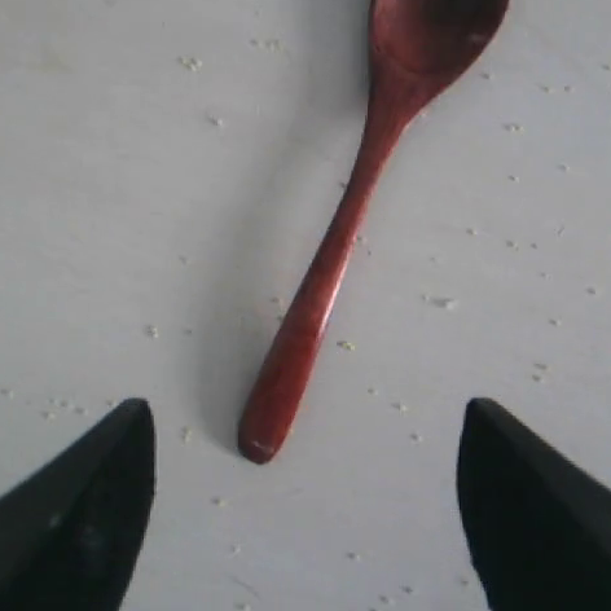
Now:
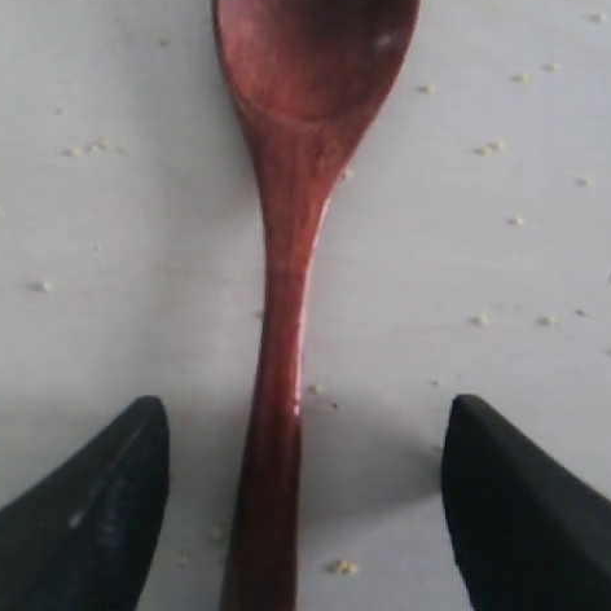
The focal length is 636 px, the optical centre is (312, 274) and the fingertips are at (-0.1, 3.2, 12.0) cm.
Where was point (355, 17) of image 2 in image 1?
[459, 16]
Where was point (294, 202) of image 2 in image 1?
[387, 120]
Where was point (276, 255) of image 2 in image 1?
[367, 148]
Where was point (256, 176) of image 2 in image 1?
[369, 97]
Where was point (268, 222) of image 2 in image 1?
[368, 127]
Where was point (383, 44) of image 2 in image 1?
[472, 39]
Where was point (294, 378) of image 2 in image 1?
[356, 229]
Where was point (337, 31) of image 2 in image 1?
[445, 24]
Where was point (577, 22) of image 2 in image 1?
[595, 66]
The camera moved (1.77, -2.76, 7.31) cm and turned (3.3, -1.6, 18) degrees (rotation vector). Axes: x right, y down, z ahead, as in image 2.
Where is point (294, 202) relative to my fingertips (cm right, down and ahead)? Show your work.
In image 1: (387, 120)
Lens distortion: small
Without the rotation = (387, 120) rotated by (-3.3, 1.6, -18) degrees = (359, 139)
Parallax in x = 359 - 294 = 65 px
Pixels from centre = 359 - 312 = 47 px
Depth = (focal length × move right - pixels from centre × move ahead) / parallax = (636 × 1.77 - 47 × 7.31) / 65 = (1125.72 - 343.57) / 65 = 782.15 / 65 = 12.0 cm
Right of the camera = (x - centre x) × depth / focal length = (294 - 312) × 12.0 / 636 = -0.3 cm
Down from the camera = (y - centre y) × depth / focal length = (202 - 274) × 12.0 / 636 = -1.4 cm
From the fingertips = (right, down, depth) - fingertips = (-0.3, -1.4, 12.0) - (-0.1, 3.2, 12.0) = (-0.2, -4.6, 0.0) cm
Would the fingertips close on that exact spot? no
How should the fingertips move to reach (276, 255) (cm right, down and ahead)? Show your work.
In image 1: (367, 148)
Lens distortion: small
Without the rotation = (367, 148) rotated by (-3.3, 1.6, -18) degrees = (348, 171)
Parallax in y = 171 - 255 = -84 px
Pixels from centre = 171 - 274 = -103 px
Depth = (focal length × move down - pixels from centre × move ahead) / parallax = (636 × (-2.76) - (-103) × 7.31) / (-84) = (-1755.36 - (-752.93)) / (-84) = -1002.43 / (-84) = 11.9 cm
Right of the camera = (x - centre x) × depth / focal length = (276 - 312) × 11.9 / 636 = -0.7 cm
Down from the camera = (y - centre y) × depth / focal length = (255 - 274) × 11.9 / 636 = -0.4 cm
From the fingertips = (right, down, depth) - fingertips = (-0.7, -0.4, 11.9) - (-0.1, 3.2, 12.0) = (-0.6, -3.6, -0.1) cm
Would the fingertips close on that exact spot? no
